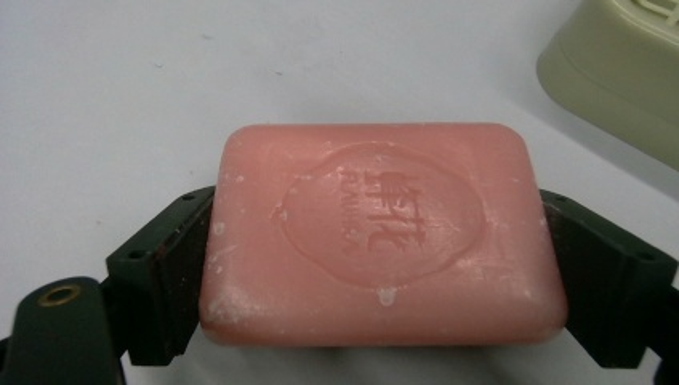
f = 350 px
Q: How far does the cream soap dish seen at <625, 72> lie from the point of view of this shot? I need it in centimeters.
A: 10.4
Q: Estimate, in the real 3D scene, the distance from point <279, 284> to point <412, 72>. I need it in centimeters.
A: 9.8
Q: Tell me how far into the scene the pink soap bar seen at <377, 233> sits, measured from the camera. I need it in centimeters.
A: 6.9
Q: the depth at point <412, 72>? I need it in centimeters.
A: 13.1
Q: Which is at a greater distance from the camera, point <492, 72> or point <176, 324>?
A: point <492, 72>
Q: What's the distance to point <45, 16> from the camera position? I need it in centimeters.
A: 14.8
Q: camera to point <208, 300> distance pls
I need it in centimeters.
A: 6.6
